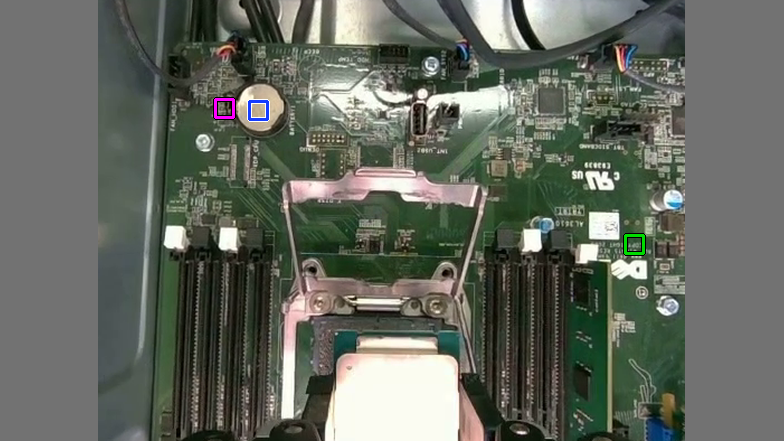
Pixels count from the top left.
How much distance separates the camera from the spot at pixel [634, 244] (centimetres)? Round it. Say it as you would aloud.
nineteen centimetres

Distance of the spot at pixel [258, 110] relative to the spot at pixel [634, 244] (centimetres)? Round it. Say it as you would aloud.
seventeen centimetres

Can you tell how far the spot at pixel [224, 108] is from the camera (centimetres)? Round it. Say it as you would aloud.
eighteen centimetres

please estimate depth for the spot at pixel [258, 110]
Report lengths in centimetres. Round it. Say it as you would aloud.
eighteen centimetres

